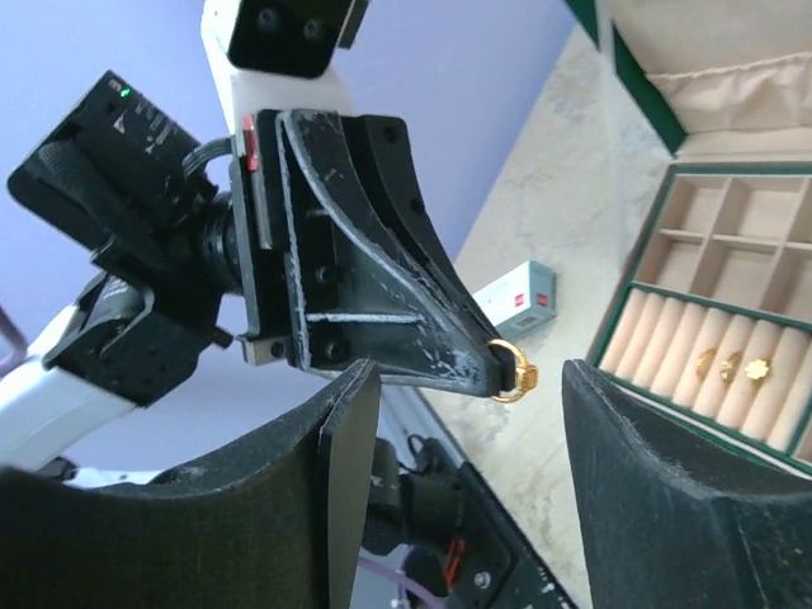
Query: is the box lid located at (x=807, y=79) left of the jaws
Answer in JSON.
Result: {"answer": false}
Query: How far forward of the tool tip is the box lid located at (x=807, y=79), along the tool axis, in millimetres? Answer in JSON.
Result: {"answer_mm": 189}
